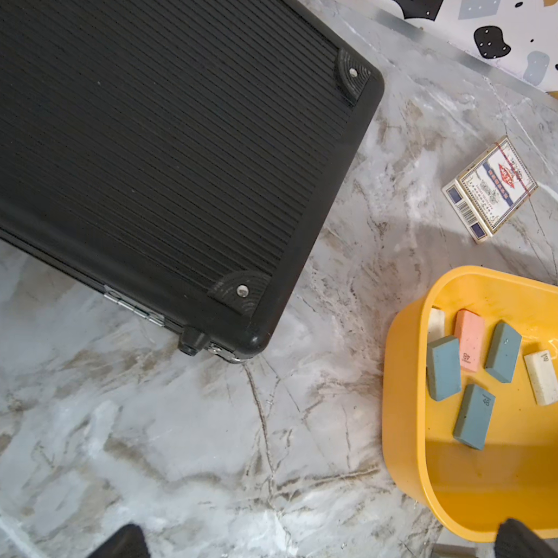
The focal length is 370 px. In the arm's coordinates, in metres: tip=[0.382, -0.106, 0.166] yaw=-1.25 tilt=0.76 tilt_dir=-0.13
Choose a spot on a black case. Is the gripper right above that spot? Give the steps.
Black case: pixel (88, 137)
Spot straight below the gripper: (229, 463)
Offset right in the picture: about -0.084 m
Offset up in the picture: about 0.152 m
Picture right, in the arm's axes = (cos(yaw), sin(yaw)) = (cos(-1.25), sin(-1.25)) = (0.315, -0.949)
Picture up, in the arm's axes = (-sin(yaw), cos(yaw)) = (0.949, 0.315)
Move = offset right * picture right + offset up * picture up = -0.084 * (0.315, -0.949) + 0.152 * (0.949, 0.315) = (0.118, 0.128) m
New position = tip + move = (0.382, -0.106) + (0.118, 0.128) = (0.500, 0.022) m
Distance to move = sqrt(0.118^2 + 0.128^2) = 0.174 m
Lined up (within 0.02 m)? 0.174 >= 0.02, so no
